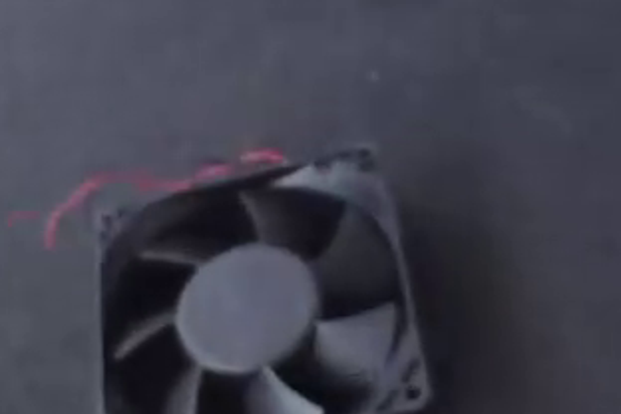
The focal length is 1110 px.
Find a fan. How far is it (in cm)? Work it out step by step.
Location: (261, 325)
Edge pixels: (105, 350), (406, 294)
Apparent span = √((406 - 105)² + (350 - 294)²) = 306 px
True span ≈ 8.9 cm
Depth = focal length · true span / apparent span = 1110 · 8.9 / 306 = 32.3 cm
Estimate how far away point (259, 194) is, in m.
0.34
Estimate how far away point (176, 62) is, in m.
0.43
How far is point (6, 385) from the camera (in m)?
0.35
